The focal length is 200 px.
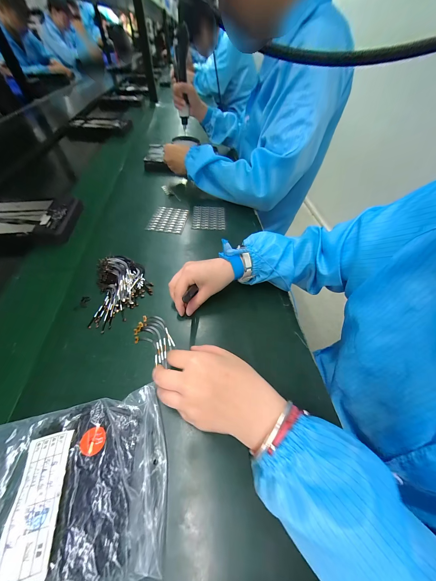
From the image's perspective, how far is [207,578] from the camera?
16.7cm

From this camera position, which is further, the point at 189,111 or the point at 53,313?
the point at 189,111

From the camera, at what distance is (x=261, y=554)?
17.8 centimetres

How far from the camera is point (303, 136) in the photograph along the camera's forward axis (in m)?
0.39

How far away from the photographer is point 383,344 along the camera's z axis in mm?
221

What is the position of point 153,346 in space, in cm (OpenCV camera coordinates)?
(-9.3, 8.1, 28.9)

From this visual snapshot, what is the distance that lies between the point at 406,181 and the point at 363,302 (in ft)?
3.69

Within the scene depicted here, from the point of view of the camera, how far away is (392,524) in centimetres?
12.6

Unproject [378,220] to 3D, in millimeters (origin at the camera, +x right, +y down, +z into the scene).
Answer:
(195, -86, 242)

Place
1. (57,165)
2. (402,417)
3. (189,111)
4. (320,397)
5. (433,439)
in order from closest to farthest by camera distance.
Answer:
(433,439) → (402,417) → (320,397) → (189,111) → (57,165)

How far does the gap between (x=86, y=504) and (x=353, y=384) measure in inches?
12.39

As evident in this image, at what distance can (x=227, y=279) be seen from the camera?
31.4 centimetres

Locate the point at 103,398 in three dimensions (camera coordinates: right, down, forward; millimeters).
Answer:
(-140, 132, 243)

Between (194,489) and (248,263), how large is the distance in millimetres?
282

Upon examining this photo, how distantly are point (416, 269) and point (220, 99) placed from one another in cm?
197.0

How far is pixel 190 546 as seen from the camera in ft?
0.58

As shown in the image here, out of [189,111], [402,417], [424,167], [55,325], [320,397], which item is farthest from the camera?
[424,167]

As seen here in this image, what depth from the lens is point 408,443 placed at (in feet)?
0.60

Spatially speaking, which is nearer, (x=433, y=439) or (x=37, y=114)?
(x=433, y=439)

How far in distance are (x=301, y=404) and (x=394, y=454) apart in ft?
0.29

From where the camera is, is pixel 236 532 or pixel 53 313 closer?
pixel 236 532

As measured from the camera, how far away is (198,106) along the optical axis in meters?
0.64
